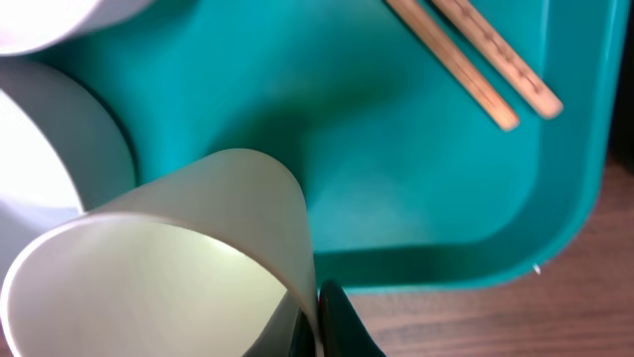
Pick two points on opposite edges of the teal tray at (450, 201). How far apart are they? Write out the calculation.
Actual span ≈ 19.5 cm
Edges: (131, 145), (605, 145)
Apparent span = 605 - 131 = 474 px
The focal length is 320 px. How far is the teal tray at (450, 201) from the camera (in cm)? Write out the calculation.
Depth = focal length * actual span / apparent span = 320 * 19.5 / 474 = 13.2 cm
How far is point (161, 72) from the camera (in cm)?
13.9
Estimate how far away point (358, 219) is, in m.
0.153
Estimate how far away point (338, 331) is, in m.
0.063
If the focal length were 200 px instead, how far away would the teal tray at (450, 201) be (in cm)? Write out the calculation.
Depth = focal length * actual span / apparent span = 200 * 19.5 / 474 = 8.2 cm
